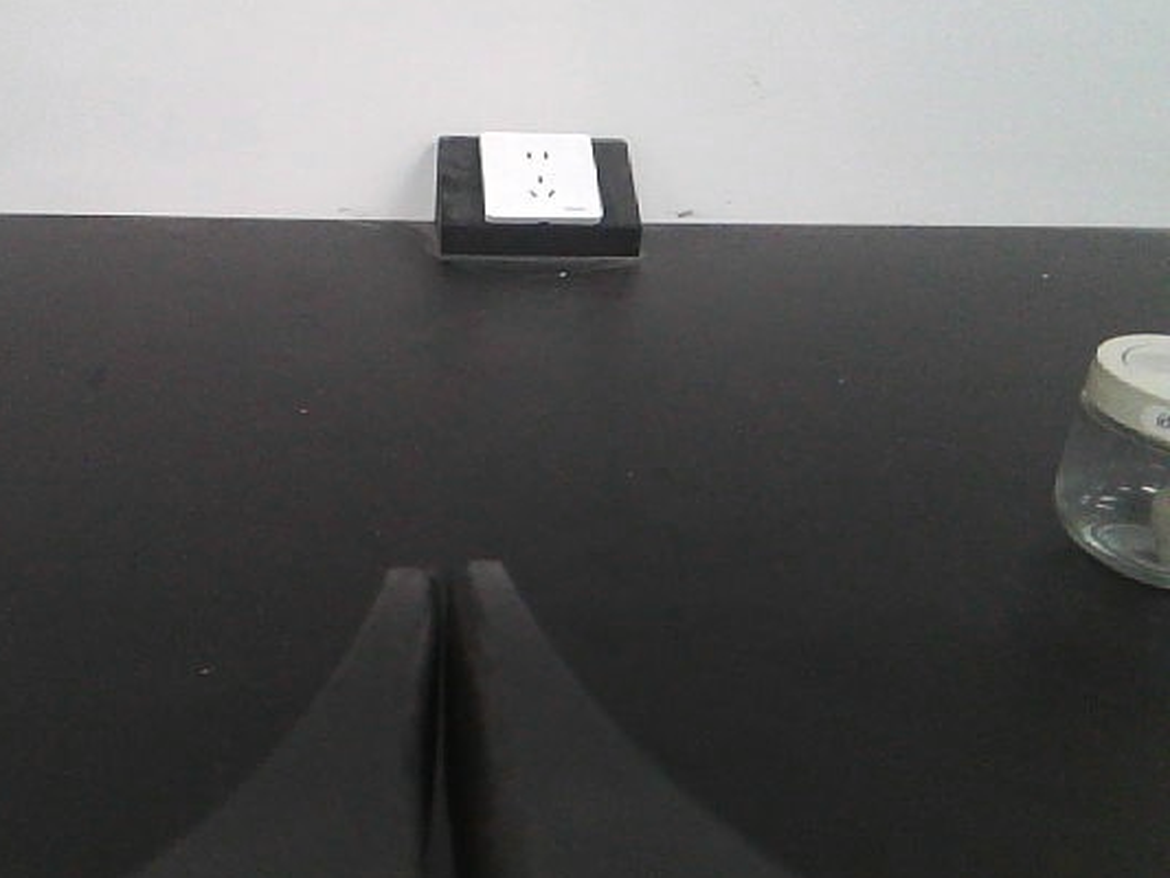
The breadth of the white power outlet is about 8.5 cm.
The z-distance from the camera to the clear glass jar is 41.5 cm.
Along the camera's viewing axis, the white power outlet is 80.2 cm out.
